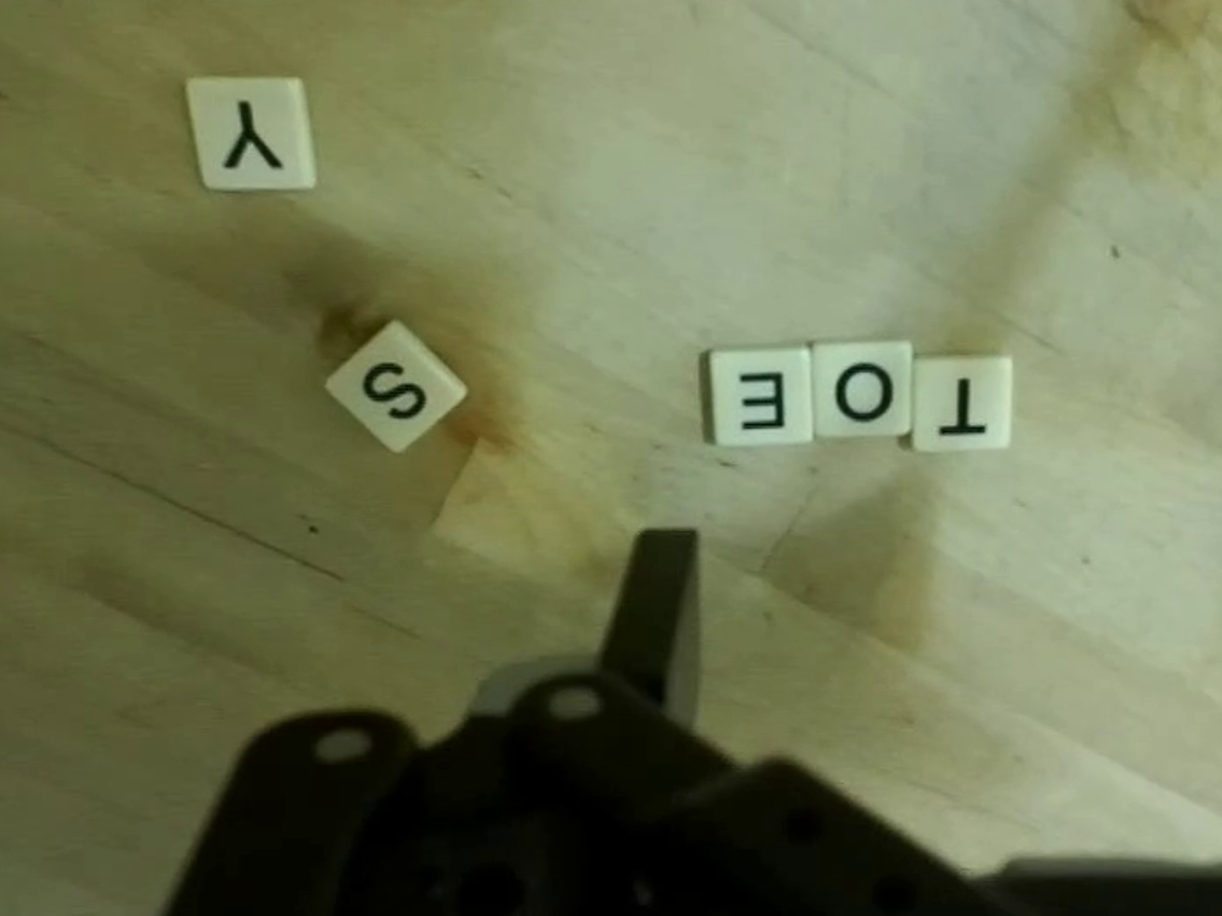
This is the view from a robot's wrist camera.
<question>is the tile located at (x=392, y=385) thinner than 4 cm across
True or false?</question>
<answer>true</answer>
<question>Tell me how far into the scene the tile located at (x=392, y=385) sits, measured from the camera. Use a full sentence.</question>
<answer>The distance between the lens and the tile located at (x=392, y=385) is 24 cm.</answer>
